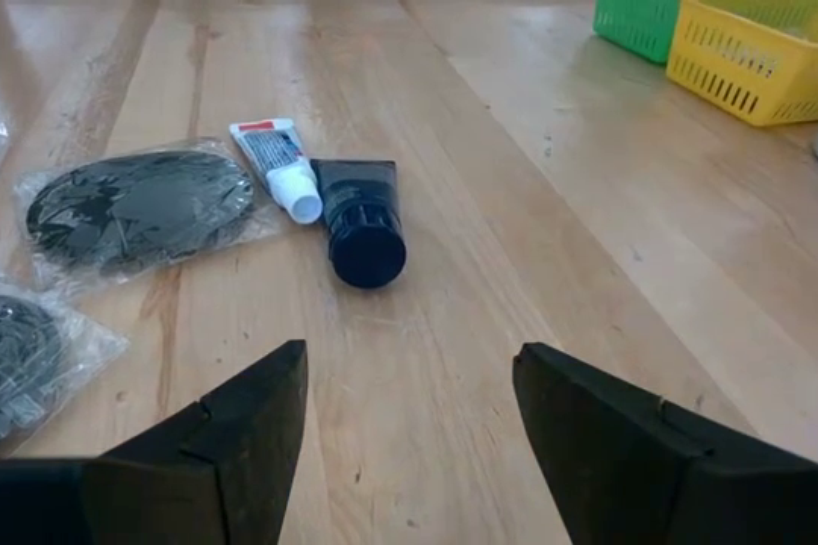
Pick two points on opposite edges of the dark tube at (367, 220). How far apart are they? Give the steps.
True size ≈ 3.0 cm
Opposite edges: (324, 226), (398, 217)
Size in the image = sqrt((398 - 324)^2 + (226 - 217)^2) = 75 px
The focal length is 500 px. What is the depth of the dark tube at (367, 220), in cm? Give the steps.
Depth = focal length * true size / size in the image = 500 * 3.0 / 75 = 20.0 cm
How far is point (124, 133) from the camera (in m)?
0.283
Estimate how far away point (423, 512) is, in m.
0.140
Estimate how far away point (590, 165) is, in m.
0.286
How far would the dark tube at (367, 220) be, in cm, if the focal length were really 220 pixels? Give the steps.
Depth = focal length * true size / size in the image = 220 * 3.0 / 75 = 8.8 cm
